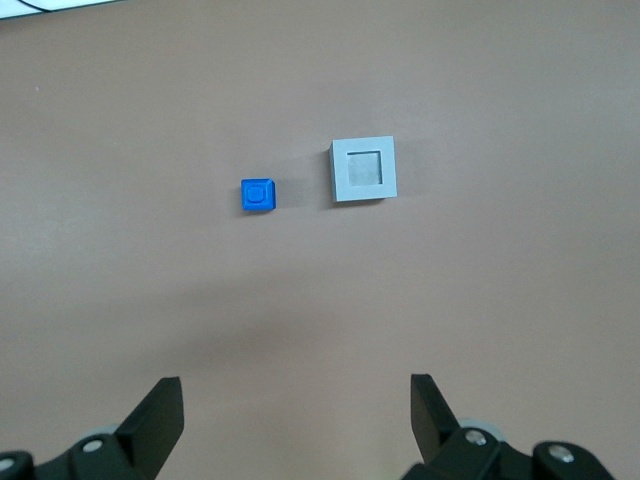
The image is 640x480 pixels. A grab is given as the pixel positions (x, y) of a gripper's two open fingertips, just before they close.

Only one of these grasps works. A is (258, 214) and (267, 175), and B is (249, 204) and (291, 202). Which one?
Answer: A

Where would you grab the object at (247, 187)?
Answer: [[238, 195], [279, 194]]

